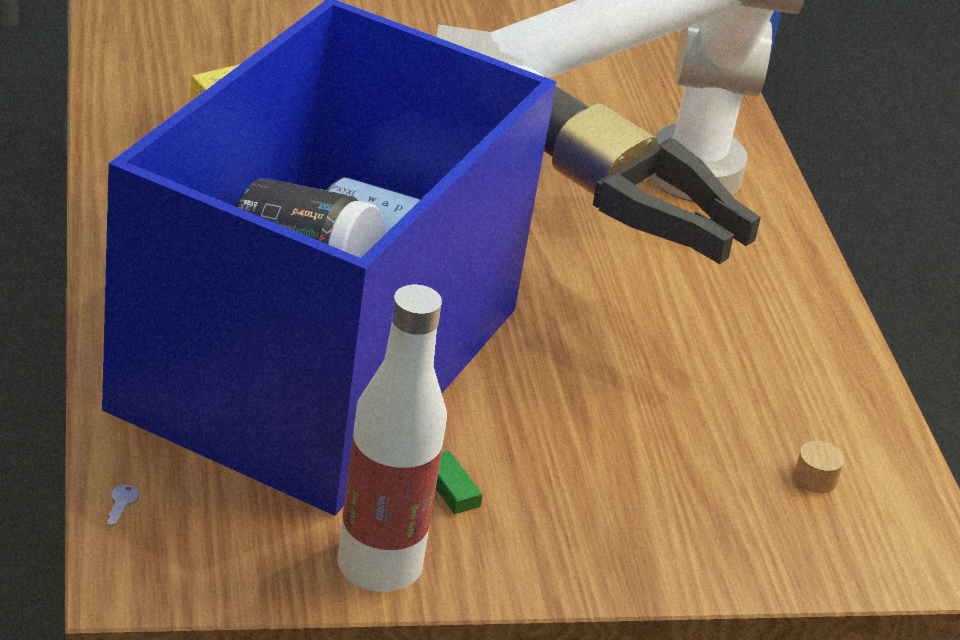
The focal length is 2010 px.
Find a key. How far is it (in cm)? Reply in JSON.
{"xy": [121, 502], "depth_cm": 141.1}
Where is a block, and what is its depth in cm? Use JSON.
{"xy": [456, 485], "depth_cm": 145.5}
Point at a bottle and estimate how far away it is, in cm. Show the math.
Position in the image: (395, 453)
Opposite edges: (353, 431), (442, 445)
Apparent size = √((442 - 353)² + (445 - 431)²) = 90 px
Real size ≈ 5.9 cm
Distance from the camera = focal length × real size / apparent size = 2010 × 5.9 / 90 = 131.8 cm
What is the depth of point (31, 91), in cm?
296.9
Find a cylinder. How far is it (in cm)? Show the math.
Position in the image: (818, 466)
Opposite edges: (811, 490), (826, 442)
Apparent size = √((826 - 811)² + (490 - 442)²) = 50 px
Real size ≈ 3.9 cm
Distance from the camera = focal length × real size / apparent size = 2010 × 3.9 / 50 = 156.8 cm
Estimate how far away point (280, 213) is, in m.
1.476
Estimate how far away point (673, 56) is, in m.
2.036
